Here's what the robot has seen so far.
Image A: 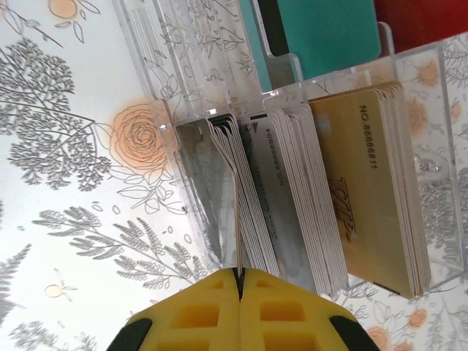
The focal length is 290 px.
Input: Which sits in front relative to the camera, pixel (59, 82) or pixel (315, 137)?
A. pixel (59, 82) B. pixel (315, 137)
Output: B
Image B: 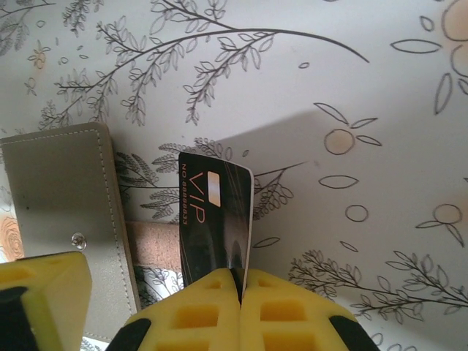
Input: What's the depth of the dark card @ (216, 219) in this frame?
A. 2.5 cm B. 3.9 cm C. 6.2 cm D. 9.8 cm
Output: D
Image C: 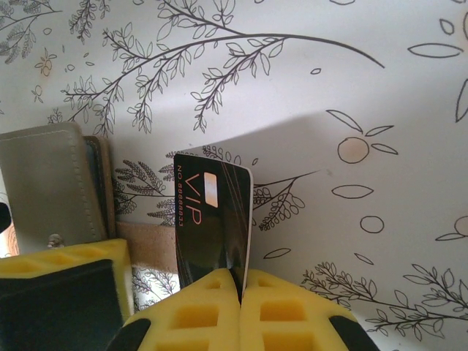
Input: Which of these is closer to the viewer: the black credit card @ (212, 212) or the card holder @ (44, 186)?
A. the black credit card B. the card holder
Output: A
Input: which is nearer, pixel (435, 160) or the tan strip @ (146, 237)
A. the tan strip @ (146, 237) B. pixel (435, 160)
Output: B
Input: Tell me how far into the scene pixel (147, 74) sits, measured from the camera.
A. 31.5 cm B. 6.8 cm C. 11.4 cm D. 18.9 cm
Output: C
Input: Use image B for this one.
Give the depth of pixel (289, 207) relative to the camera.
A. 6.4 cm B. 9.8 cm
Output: B
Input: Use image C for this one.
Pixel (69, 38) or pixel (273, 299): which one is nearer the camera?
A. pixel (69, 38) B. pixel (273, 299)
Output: B
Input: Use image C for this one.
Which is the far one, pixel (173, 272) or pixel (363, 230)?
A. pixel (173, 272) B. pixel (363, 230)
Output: A
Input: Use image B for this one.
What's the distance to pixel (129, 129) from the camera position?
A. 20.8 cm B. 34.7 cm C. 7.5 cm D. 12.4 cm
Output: D
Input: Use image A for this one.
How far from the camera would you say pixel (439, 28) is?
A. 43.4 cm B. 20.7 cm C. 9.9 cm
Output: C
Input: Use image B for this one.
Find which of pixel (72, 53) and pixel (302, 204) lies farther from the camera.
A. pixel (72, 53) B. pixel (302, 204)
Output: A
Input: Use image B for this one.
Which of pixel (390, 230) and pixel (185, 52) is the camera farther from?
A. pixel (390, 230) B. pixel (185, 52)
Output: B
